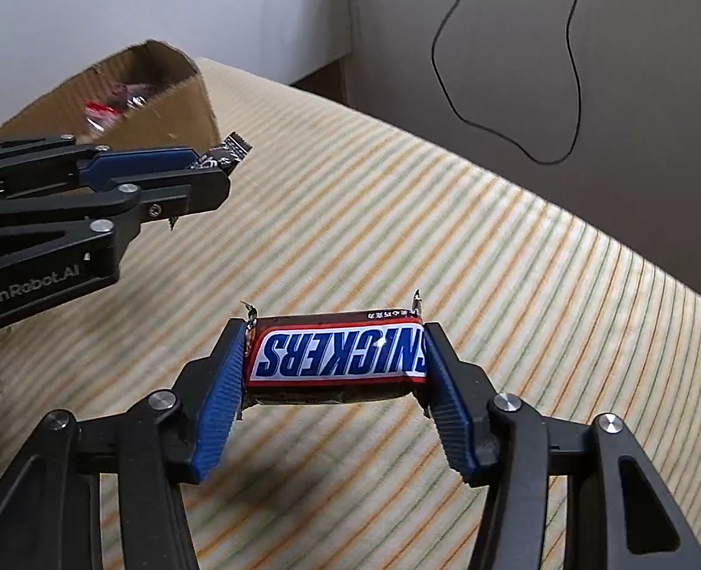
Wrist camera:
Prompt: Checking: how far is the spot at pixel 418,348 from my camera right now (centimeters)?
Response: Depth: 10.3 cm.

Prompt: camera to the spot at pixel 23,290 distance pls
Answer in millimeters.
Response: It's 64 mm away.

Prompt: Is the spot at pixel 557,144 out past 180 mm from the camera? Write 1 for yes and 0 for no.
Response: 1

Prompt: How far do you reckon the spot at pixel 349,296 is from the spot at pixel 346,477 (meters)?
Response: 0.086 m or so.

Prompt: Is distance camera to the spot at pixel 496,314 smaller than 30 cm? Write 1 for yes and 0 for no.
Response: 1

